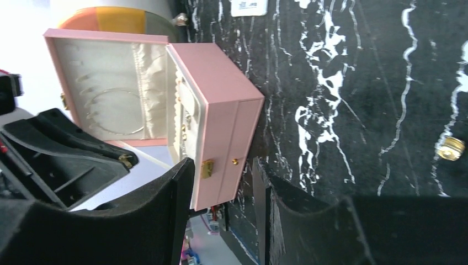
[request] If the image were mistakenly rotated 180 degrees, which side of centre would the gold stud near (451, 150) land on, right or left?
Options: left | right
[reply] left
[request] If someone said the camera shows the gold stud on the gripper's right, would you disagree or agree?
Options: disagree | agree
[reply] agree
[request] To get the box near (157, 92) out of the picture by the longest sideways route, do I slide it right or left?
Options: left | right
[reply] right
